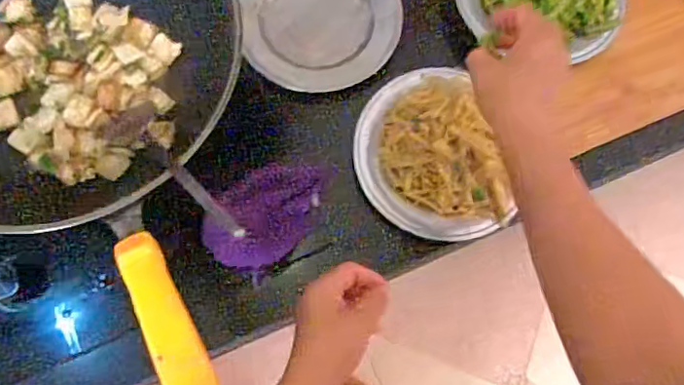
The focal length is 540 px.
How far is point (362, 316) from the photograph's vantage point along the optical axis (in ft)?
1.555

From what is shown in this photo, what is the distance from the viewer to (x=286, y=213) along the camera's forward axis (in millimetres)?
619

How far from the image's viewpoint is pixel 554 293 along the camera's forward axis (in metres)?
0.415

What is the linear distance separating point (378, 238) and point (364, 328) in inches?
7.34

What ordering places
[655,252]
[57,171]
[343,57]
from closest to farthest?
[57,171], [343,57], [655,252]

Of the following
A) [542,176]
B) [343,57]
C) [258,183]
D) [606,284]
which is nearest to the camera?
[606,284]

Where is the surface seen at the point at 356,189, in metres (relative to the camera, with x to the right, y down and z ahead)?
(0.016, -0.003, 0.643)

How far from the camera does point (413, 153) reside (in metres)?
0.630

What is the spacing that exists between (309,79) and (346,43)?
0.070 m

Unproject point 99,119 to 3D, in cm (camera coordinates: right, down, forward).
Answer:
(-25.1, -7.5, 55.6)

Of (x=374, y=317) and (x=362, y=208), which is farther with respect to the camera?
(x=362, y=208)

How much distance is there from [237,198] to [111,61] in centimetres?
19.7

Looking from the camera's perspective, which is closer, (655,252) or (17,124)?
(17,124)

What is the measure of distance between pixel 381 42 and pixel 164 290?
1.421ft

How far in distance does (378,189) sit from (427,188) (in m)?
0.056

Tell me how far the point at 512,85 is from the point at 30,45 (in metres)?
0.492

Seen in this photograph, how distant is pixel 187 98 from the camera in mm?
578

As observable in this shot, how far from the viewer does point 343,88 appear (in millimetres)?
679

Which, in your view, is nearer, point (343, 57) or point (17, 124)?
point (17, 124)

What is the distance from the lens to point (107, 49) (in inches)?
22.78

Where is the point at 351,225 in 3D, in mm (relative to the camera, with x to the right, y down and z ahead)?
(11, 39, 640)

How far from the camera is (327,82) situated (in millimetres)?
679

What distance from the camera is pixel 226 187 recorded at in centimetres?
59.4
